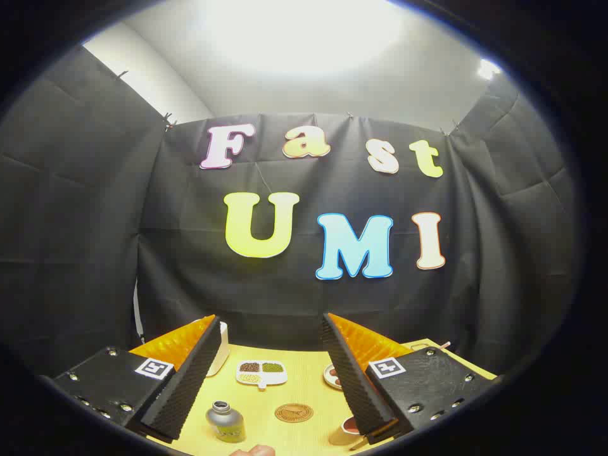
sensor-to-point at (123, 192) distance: 65.9 cm
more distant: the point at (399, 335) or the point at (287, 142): the point at (287, 142)
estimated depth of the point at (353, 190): 87.2 cm
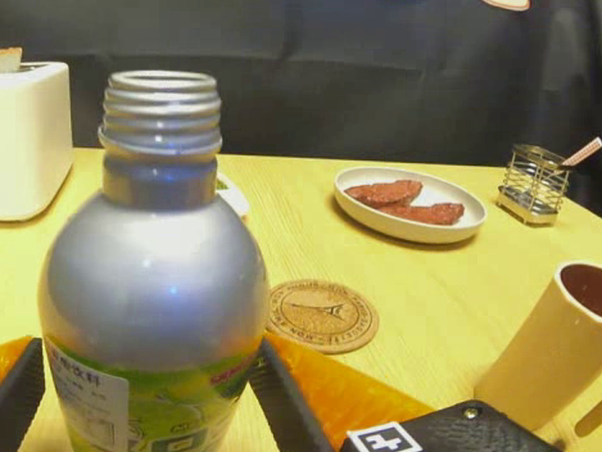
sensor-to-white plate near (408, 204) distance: 52.7 cm
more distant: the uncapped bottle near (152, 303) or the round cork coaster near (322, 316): the round cork coaster
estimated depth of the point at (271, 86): 67.7 cm
